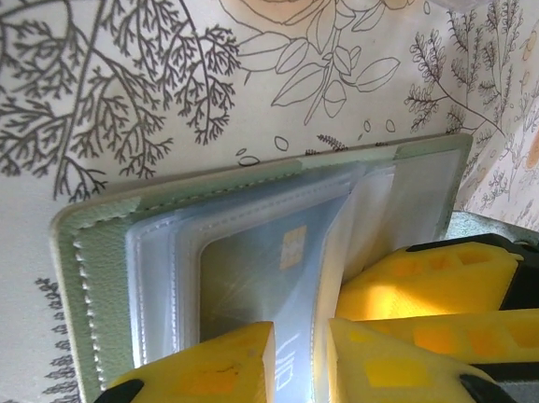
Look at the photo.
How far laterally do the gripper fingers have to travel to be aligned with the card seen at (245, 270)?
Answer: Left by 13mm
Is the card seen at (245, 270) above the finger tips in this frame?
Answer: Yes
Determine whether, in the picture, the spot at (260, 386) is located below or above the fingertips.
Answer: Below
